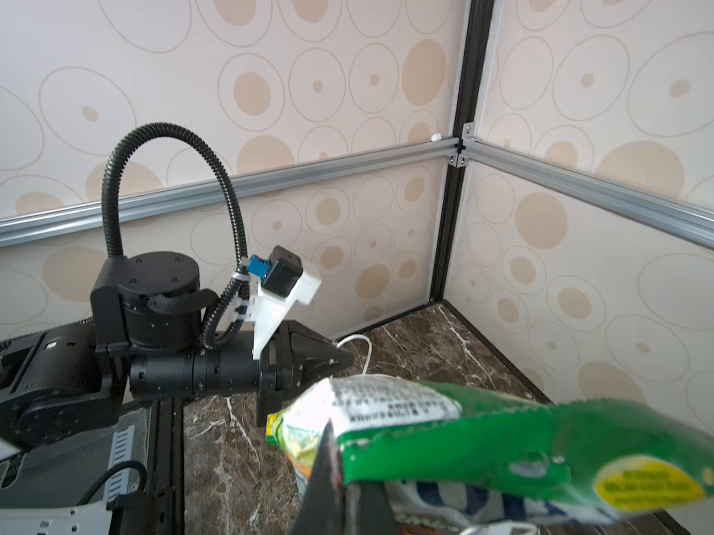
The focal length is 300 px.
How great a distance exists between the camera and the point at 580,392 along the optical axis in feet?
2.026

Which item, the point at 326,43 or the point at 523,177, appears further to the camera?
the point at 523,177

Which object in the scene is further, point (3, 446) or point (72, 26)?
point (72, 26)

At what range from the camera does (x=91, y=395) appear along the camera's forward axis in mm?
221

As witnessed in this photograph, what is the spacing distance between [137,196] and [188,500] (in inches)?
19.53

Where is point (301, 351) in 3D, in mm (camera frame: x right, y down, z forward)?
(-55, 77, 290)

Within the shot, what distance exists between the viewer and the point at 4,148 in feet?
1.241

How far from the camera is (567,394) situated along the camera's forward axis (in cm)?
64.4

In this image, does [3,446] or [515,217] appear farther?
[515,217]

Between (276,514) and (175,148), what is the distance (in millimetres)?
591

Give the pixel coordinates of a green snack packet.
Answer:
[474,431]

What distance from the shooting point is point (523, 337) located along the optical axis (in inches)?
27.94

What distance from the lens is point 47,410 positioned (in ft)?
0.685

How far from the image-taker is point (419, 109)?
627 mm

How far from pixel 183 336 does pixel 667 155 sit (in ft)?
1.994

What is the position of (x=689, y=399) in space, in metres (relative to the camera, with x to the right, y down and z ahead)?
(0.491, 0.182, 0.465)

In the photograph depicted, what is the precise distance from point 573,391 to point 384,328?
1.369 feet

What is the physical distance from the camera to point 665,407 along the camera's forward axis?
0.496m
